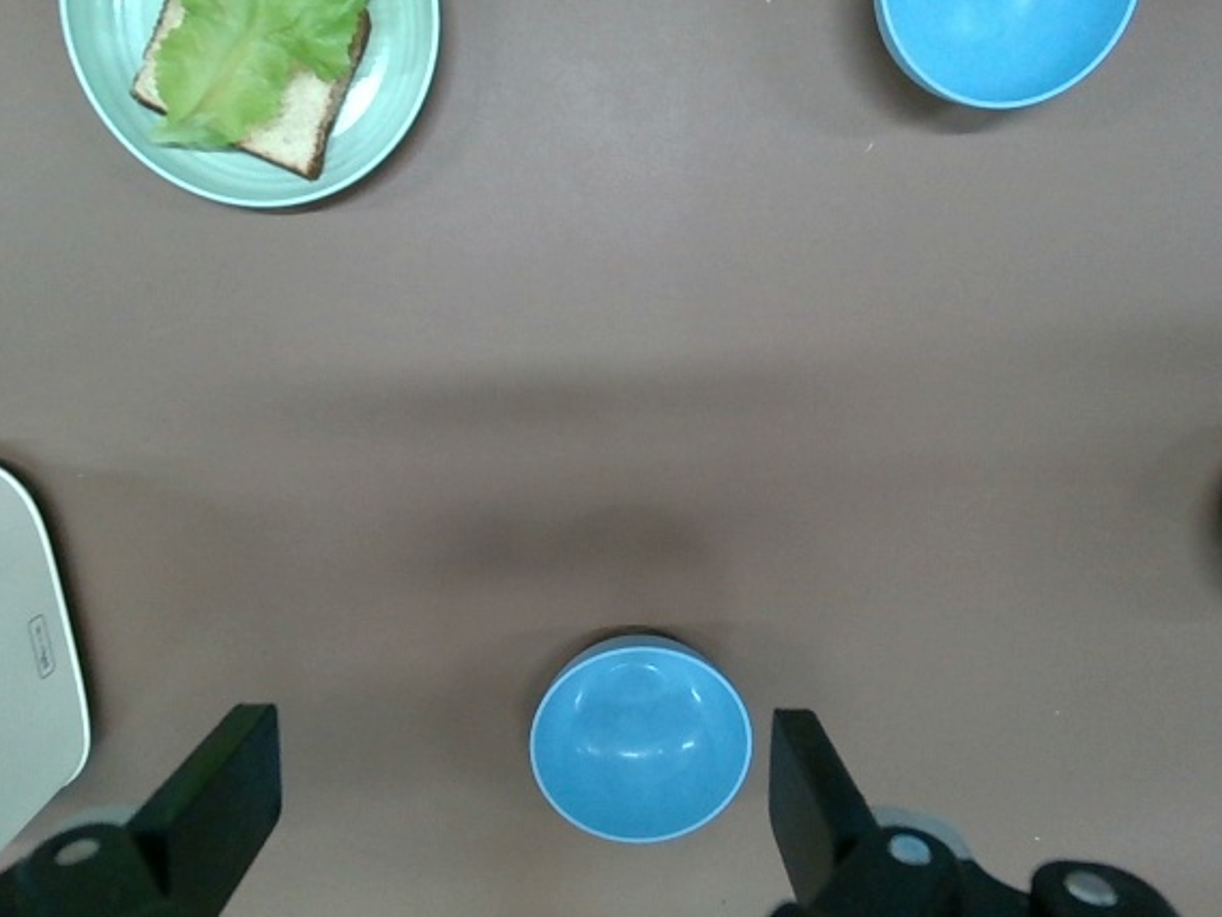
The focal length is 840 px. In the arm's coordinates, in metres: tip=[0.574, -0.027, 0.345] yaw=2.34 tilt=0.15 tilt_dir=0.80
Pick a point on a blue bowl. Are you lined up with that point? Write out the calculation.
Blue bowl: at (641, 750)
Spot straight below the gripper: (562, 377)
Gap right in the picture ≈ 0.047 m
Gap up in the picture ≈ -0.249 m
Picture right, in the arm's axes = (cos(yaw), sin(yaw)) = (cos(2.34), sin(2.34)) = (-0.696, 0.718)
Picture up, in the arm's axes = (-sin(yaw), cos(yaw)) = (-0.718, -0.696)
Move = gap right × picture right + gap up × picture up = 0.047 × (-0.696, 0.718) + (-0.249) × (-0.718, -0.696) = (0.146, 0.207) m
Target = tip + move = (0.574, -0.027) + (0.146, 0.207) = (0.720, 0.180) m
Distance to move = √(0.146² + 0.207²) = 0.253 m
Lined up (within 0.02 m)? 0.253 ≥ 0.02, so no
